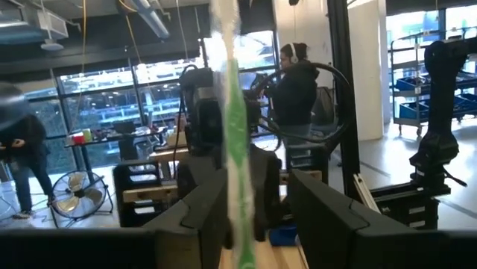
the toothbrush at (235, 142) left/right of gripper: left
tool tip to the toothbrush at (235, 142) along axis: 1.9 centimetres
